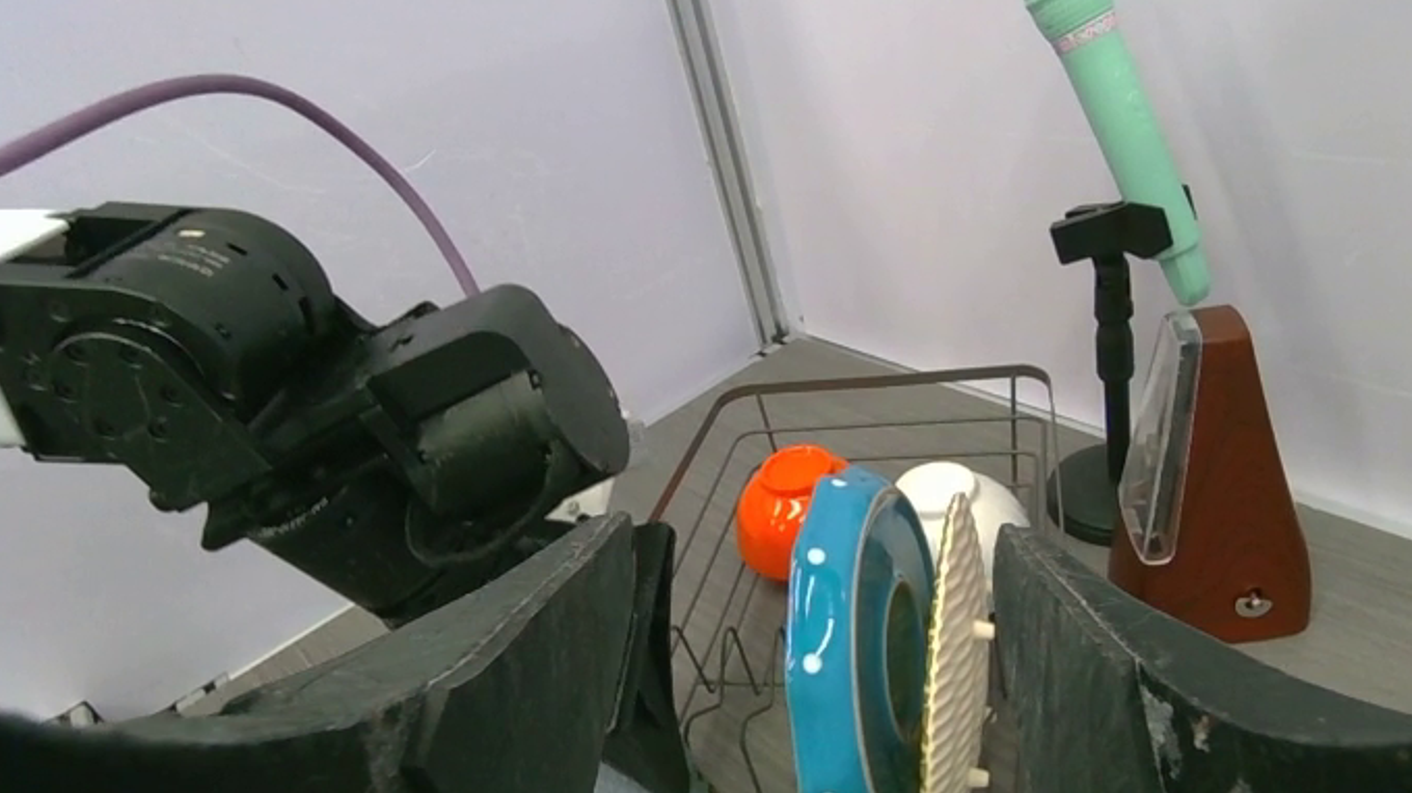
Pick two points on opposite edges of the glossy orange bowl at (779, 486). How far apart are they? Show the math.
True span ≈ 10.0 cm
Opposite edges: (748, 566), (812, 444)
Span in the image = √((812 - 748)² + (566 - 444)²) = 138 px
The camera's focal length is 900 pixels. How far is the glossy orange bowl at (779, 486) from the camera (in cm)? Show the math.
Distance from the camera = focal length · true span / span in the image = 900 · 10.0 / 138 = 65.2 cm
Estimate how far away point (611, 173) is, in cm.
88.9
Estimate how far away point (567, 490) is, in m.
0.278
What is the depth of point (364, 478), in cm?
27.7
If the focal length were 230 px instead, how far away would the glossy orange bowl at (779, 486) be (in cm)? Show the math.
Distance from the camera = focal length · true span / span in the image = 230 · 10.0 / 138 = 16.7 cm
